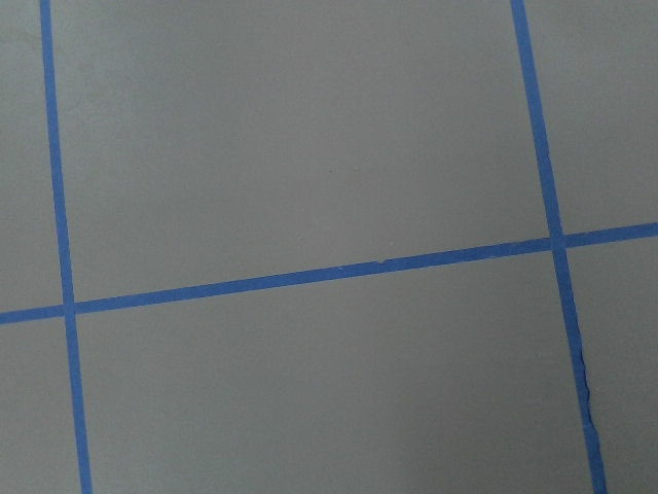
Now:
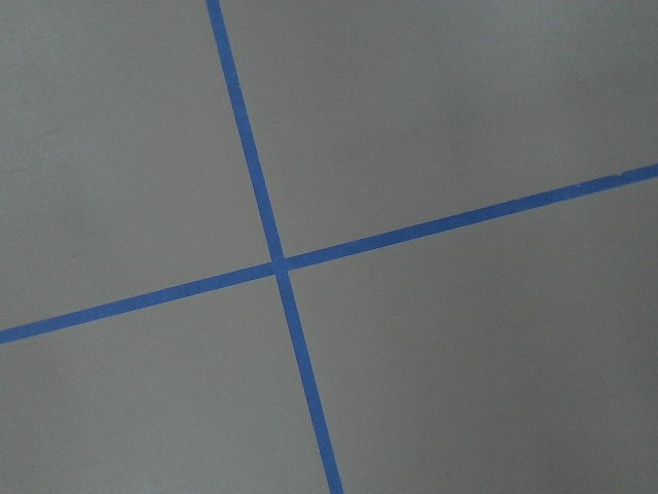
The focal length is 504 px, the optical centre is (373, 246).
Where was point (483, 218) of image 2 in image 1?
[249, 288]
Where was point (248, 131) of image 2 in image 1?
[60, 186]
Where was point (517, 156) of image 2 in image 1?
[287, 234]
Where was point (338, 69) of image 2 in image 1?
[142, 139]
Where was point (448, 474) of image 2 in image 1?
out of view
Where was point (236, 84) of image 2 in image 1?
[57, 145]
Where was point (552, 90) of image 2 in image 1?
[328, 175]
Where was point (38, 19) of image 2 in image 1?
out of view
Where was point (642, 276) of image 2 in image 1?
[389, 362]
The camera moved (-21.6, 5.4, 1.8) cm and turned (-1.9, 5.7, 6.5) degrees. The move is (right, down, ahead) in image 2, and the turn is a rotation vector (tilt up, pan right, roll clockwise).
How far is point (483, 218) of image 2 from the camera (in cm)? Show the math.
In image 1: (249, 288)
Lens distortion: small
Without the rotation = (249, 288) rotated by (1.9, -5.7, -6.5) degrees = (200, 289)
Parallax in x = 200 - 483 = -283 px
Pixels from centre = 200 - 373 = -173 px
Depth = (focal length · move right - pixels from centre · move ahead) / parallax = (504 · (-21.6) - (-173) · 1.8) / (-283) = (-10886.4 - (-311.4)) / (-283) = -10575 / (-283) = 37.4 cm
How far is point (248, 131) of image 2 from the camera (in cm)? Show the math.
In image 1: (60, 186)
Lens distortion: small
Without the rotation = (60, 186) rotated by (1.9, -5.7, -6.5) degrees = (-22, 206)
Parallax in x = -22 - 248 = -270 px
Pixels from centre = -22 - 373 = -395 px
Depth = (focal length · move right - pixels from centre · move ahead) / parallax = (504 · (-21.6) - (-395) · 1.8) / (-270) = (-10886.4 - (-711)) / (-270) = -10175.4 / (-270) = 37.7 cm
